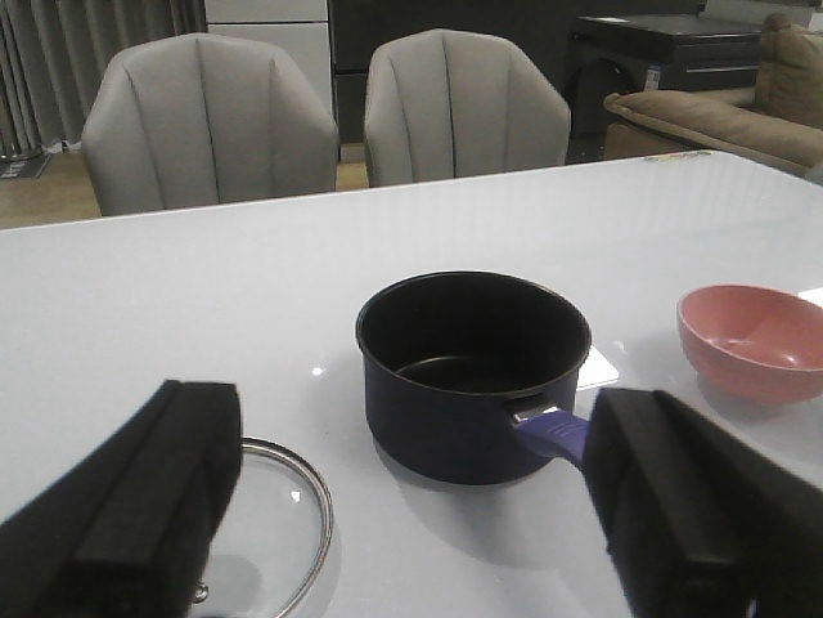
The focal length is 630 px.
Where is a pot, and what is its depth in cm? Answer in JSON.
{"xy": [476, 354], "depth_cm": 55.0}
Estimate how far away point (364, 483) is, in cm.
44.2
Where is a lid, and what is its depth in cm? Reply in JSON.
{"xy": [273, 540], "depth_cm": 40.2}
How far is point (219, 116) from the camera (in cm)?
131.0
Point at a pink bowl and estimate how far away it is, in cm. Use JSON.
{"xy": [752, 340], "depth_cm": 56.5}
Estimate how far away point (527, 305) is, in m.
0.508
